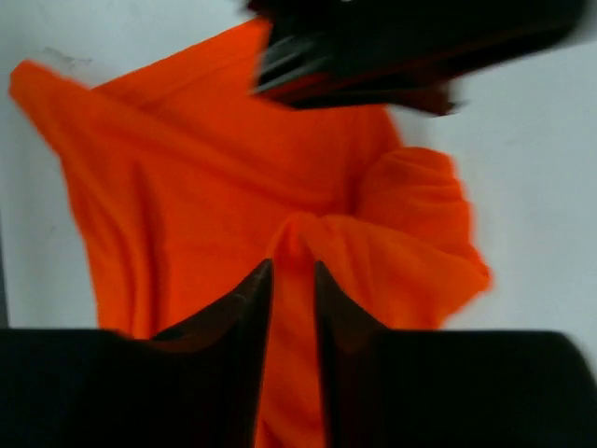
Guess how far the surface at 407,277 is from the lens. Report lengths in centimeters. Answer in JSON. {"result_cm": 23.9}
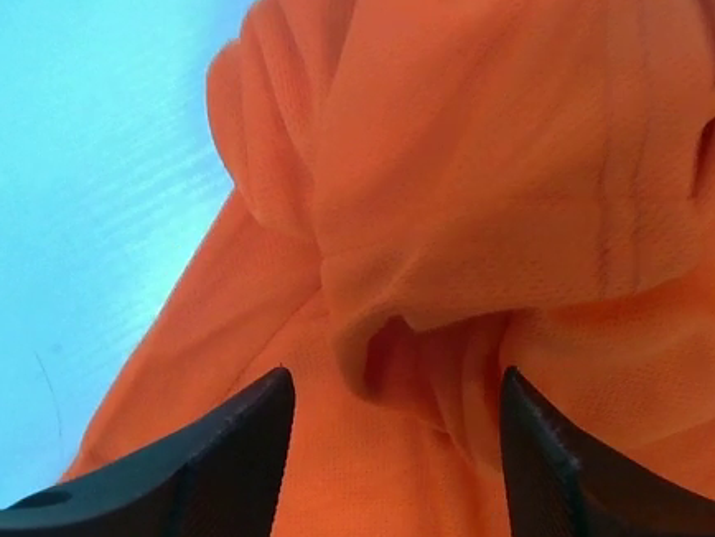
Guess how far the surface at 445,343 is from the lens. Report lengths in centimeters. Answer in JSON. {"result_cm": 18.4}
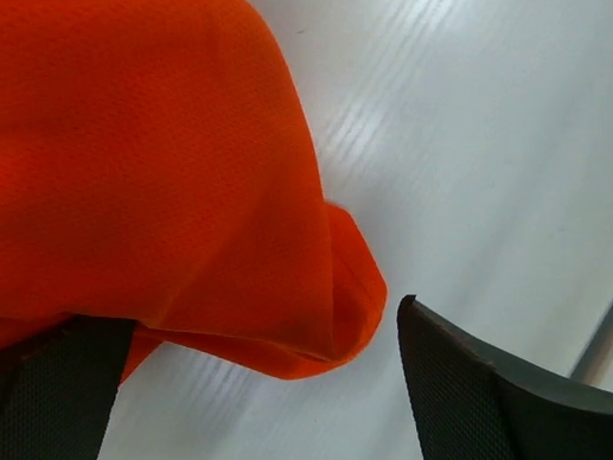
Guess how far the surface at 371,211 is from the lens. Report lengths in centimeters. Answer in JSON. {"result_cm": 17.8}
